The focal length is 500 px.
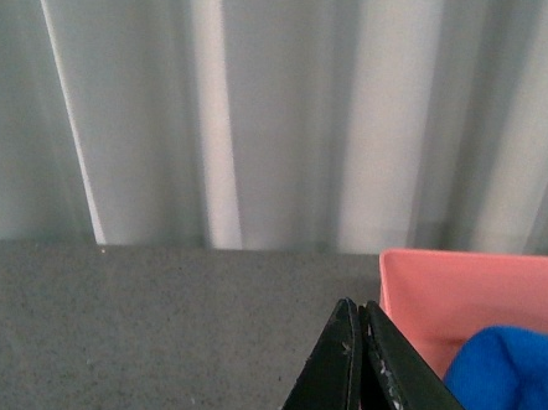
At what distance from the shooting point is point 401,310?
0.466m

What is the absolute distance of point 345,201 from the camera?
593 mm

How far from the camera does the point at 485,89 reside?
52.5 cm

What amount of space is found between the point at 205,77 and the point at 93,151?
0.502 feet

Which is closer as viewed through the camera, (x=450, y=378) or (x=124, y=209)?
(x=450, y=378)

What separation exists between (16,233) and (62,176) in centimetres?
9.5

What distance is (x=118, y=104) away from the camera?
1.769 ft

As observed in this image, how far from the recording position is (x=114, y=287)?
55.7cm

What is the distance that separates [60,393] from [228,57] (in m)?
0.341

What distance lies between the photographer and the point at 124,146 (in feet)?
1.862

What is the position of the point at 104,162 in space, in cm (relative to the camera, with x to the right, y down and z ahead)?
(-18.9, -4.7, 56.4)

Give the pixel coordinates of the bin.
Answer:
(501, 278)

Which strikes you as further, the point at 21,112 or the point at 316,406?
the point at 21,112

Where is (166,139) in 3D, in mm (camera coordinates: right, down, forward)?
(-126, -78, 590)

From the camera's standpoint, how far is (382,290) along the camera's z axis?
0.399 metres

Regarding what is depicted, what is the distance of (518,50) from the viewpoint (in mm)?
480

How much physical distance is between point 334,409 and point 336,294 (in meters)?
0.486
